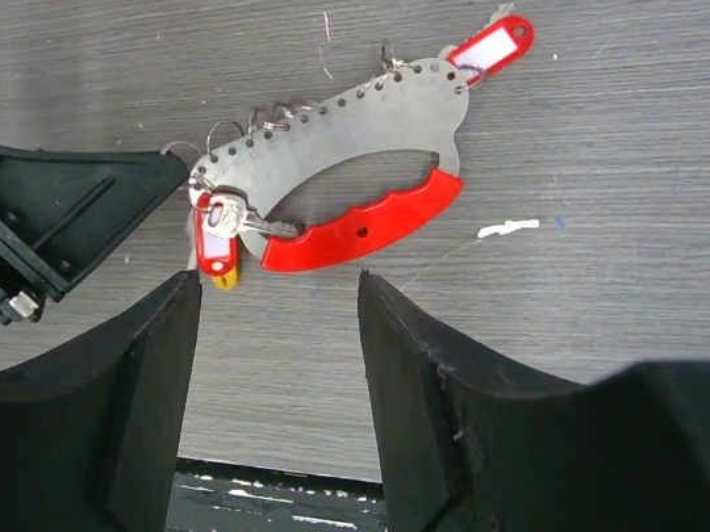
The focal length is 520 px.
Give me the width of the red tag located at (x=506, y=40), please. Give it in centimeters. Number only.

2.0

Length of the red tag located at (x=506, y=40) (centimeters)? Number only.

4.1

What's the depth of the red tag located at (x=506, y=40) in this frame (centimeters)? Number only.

26.2

